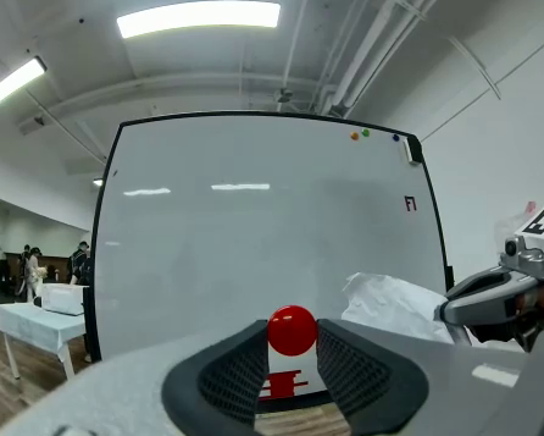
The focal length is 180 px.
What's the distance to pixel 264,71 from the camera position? roughly 7 ft
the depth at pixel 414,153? roughly 2 ft
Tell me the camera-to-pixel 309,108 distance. roughly 8 ft
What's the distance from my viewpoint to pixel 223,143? roughly 2 ft
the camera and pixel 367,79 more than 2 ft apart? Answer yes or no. yes
